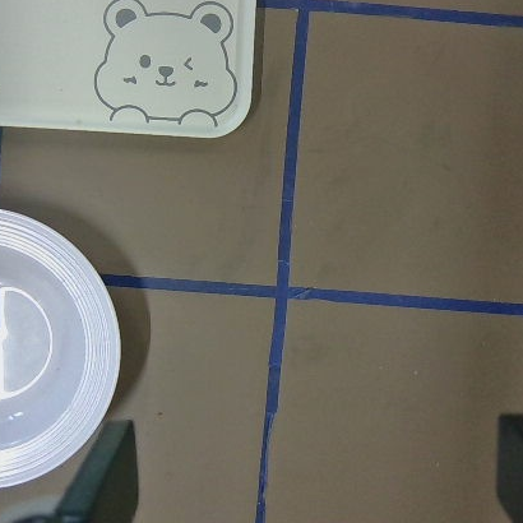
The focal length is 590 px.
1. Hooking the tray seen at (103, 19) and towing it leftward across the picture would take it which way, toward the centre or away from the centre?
away from the centre
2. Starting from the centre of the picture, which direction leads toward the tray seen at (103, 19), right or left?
left
